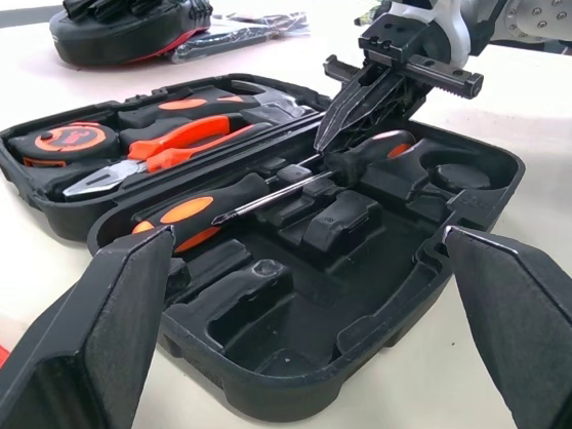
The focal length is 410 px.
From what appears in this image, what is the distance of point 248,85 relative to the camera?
39.2 centimetres

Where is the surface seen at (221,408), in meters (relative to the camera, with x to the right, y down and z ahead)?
(-0.023, 0.071, 0.146)

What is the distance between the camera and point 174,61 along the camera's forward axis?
0.56 metres

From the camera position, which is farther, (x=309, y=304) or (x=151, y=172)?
(x=151, y=172)

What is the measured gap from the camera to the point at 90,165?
25.2 centimetres

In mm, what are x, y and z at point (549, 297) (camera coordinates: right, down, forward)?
(44, 14, 68)

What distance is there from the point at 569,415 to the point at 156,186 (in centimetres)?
20.7

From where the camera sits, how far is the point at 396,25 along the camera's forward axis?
261mm

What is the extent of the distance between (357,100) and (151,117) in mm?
160

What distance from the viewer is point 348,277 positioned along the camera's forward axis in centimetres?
19.7

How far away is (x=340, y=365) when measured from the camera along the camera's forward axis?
13.3 cm

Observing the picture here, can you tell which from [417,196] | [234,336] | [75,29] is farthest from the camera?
[75,29]

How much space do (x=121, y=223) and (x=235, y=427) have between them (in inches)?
4.45

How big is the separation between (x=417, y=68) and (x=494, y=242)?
7.82 inches

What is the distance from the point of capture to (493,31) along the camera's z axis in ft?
0.95

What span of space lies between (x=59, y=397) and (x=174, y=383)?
10.3cm

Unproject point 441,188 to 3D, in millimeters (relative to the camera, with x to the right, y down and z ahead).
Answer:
(100, -17, 262)

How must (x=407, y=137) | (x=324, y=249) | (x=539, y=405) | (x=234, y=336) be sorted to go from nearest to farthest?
(x=539, y=405)
(x=234, y=336)
(x=324, y=249)
(x=407, y=137)

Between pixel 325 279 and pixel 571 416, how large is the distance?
5.33 inches

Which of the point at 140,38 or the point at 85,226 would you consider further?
the point at 140,38

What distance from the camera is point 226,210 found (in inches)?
8.56

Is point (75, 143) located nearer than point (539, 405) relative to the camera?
No

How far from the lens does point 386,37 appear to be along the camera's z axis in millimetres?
259
